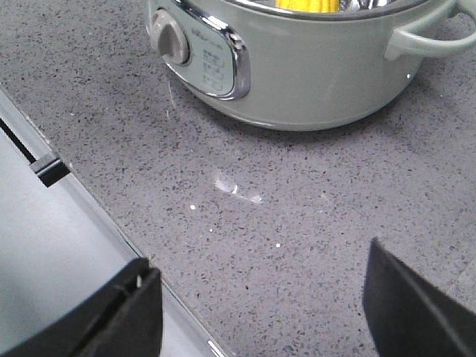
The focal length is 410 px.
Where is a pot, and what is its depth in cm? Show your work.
Pixel: (322, 65)
Edge pixels: (161, 56), (447, 56)
Size in pixels = 447 − 161 = 286 px
Actual size ≈ 19.7 cm
Distance = focal length × actual size ÷ size in pixels = 410 × 19.7 ÷ 286 = 28.2 cm
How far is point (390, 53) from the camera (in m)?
0.274
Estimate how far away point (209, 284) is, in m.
0.295
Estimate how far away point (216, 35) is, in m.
0.265
